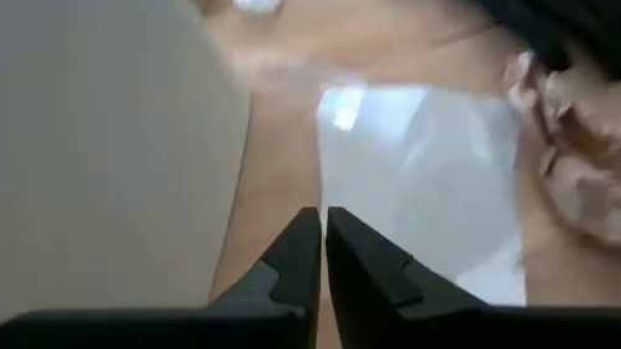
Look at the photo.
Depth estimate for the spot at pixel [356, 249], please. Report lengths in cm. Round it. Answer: Depth: 8 cm.
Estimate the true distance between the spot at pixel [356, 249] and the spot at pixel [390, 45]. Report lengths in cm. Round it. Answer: They're about 22 cm apart.
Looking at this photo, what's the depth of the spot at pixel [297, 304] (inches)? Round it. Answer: About 2 in.
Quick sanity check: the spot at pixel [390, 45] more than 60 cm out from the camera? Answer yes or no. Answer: no
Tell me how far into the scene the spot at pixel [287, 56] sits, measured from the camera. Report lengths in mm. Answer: I'd estimate 284 mm.
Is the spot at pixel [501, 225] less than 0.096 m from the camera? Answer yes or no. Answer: no
